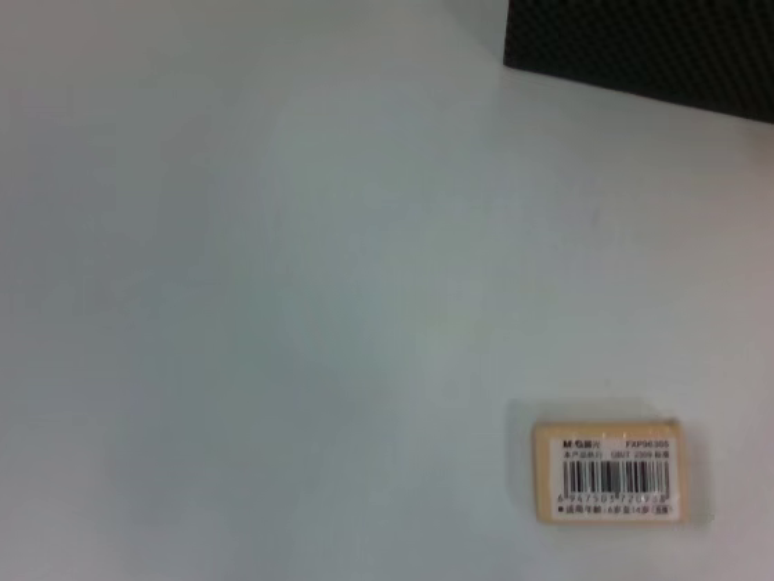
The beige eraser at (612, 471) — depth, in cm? Maybe 18.0 centimeters.
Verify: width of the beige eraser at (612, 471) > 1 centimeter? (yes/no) yes
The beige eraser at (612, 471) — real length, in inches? around 1.2 inches
